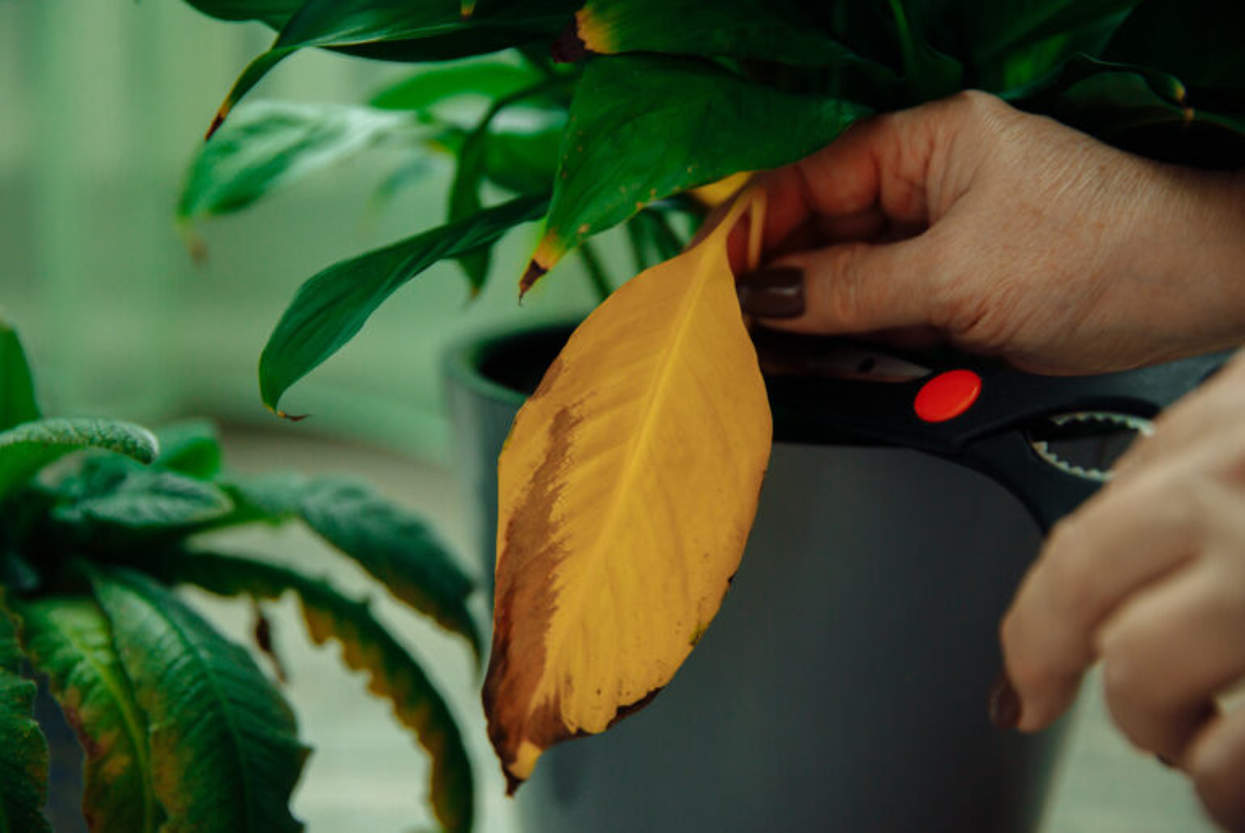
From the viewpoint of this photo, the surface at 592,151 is 41.6 cm away.
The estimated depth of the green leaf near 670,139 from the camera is 42.0 cm.
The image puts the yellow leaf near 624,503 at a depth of 41.8 cm.
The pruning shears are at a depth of 44.7 cm.
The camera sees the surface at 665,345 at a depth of 43.4 cm.
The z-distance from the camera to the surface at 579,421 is 42.7 cm.
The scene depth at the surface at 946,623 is 47.8 cm.
